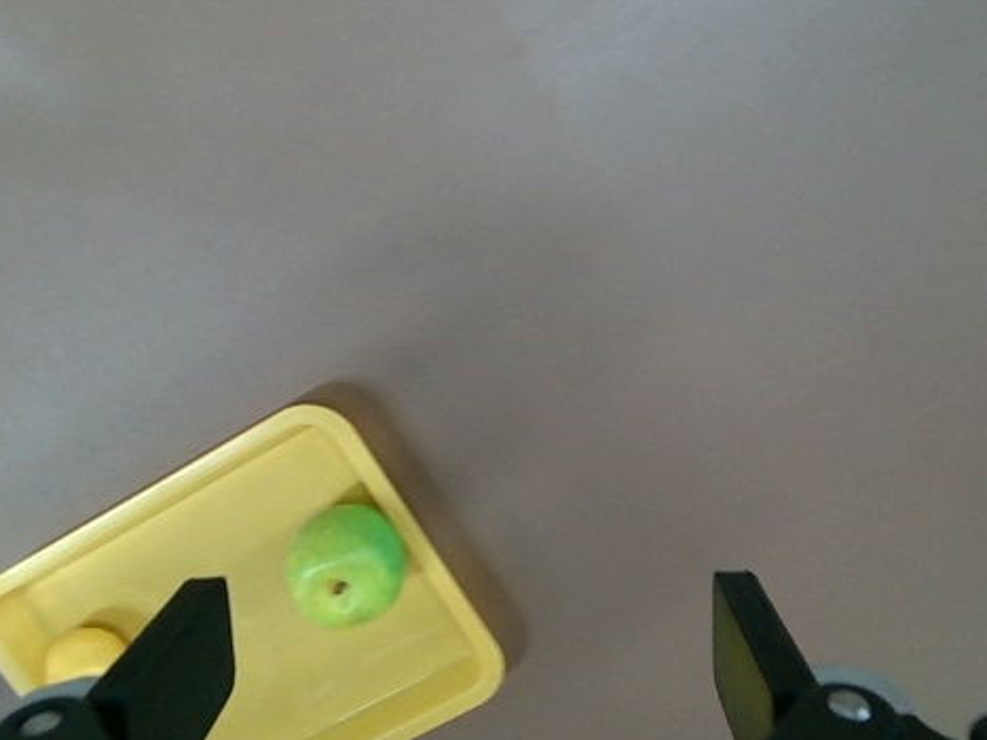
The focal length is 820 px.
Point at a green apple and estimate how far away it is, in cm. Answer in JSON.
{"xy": [345, 559], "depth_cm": 55.4}
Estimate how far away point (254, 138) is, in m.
0.556
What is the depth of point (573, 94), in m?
0.544
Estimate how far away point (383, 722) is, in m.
0.637
